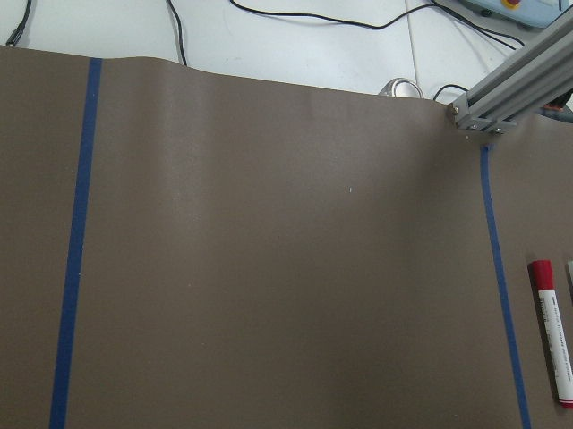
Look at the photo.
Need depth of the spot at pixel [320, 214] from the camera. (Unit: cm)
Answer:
39.1
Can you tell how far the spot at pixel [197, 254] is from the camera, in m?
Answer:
0.349
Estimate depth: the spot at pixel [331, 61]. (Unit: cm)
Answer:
57.8
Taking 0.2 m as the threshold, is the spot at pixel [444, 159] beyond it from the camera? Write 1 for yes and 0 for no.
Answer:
1
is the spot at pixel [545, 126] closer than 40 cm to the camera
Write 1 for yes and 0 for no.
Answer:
0
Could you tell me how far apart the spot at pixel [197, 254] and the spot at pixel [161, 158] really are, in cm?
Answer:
9.0
